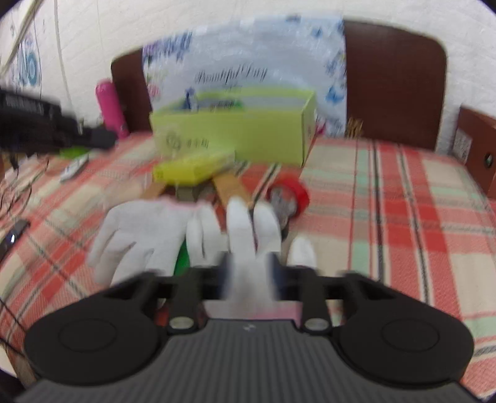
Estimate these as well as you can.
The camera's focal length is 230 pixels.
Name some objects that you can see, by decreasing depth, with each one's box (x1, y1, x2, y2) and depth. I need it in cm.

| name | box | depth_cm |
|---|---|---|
| pink bottle | [95, 79, 130, 139] | 52.1 |
| white floral plastic bag | [143, 16, 347, 137] | 36.8 |
| light green box | [150, 87, 316, 166] | 31.6 |
| yellow box | [153, 150, 235, 186] | 26.7 |

